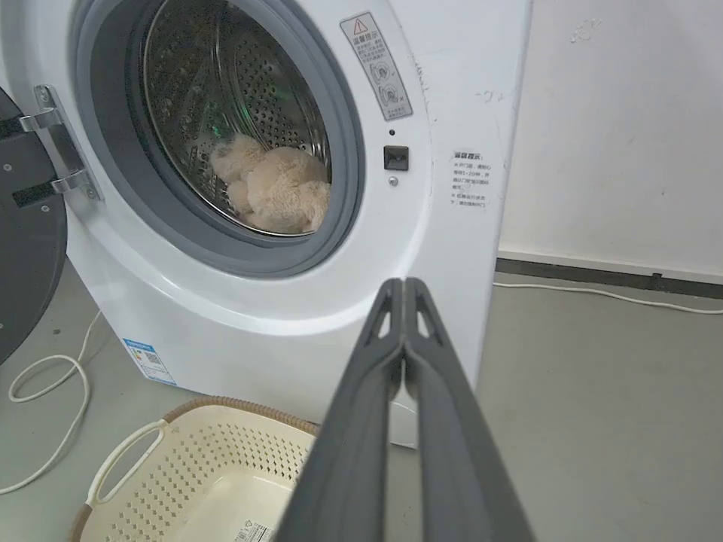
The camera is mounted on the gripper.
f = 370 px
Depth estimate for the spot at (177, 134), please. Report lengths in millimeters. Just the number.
519
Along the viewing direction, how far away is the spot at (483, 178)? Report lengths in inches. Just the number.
11.5
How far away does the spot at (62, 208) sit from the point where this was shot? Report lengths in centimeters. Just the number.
47.4
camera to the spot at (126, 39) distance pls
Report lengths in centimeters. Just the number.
40.8
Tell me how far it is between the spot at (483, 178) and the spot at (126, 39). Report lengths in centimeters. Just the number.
41.2
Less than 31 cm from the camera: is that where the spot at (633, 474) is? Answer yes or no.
no
